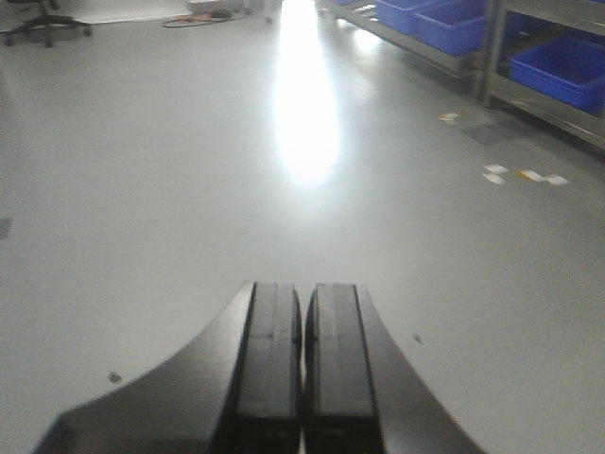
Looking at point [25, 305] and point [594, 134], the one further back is point [594, 134].
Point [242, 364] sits 0.10 m from the camera.
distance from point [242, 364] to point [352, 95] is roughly 2.61 m
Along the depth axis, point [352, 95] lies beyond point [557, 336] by 1.36 m.
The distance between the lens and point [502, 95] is 2.26 m.
